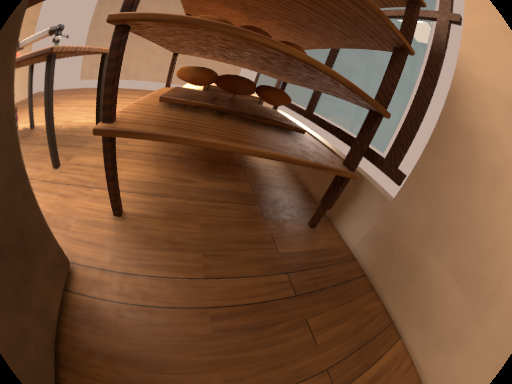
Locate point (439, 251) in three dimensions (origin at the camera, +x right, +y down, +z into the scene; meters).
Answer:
(0.937, 0.304, 0.555)

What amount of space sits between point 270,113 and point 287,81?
25.85 inches

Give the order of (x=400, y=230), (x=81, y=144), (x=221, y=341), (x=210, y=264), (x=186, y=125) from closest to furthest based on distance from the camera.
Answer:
1. (x=221, y=341)
2. (x=186, y=125)
3. (x=210, y=264)
4. (x=400, y=230)
5. (x=81, y=144)

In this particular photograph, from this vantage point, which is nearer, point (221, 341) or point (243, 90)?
point (221, 341)

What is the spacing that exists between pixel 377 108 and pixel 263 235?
906 mm

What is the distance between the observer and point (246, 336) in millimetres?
528

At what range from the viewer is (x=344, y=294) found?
2.638ft

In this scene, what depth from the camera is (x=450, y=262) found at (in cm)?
47.9

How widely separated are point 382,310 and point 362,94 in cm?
117.7

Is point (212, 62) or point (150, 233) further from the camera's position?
point (212, 62)

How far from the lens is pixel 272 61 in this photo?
704mm

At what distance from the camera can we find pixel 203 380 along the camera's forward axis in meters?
0.34

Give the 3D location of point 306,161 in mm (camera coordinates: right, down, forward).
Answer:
(221, -134, 771)

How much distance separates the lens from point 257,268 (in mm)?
813

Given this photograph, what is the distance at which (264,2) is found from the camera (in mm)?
676

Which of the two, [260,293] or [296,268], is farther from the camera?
[296,268]

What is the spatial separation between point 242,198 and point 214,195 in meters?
0.19

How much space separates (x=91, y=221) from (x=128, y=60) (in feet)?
24.36

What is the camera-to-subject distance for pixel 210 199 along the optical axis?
1.11 m

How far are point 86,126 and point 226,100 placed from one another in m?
1.70

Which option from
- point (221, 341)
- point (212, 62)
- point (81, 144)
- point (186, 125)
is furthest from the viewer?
point (212, 62)

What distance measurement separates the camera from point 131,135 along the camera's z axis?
50.2 cm

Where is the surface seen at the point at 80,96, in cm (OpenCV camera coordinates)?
(-364.3, -198.2, 213.5)
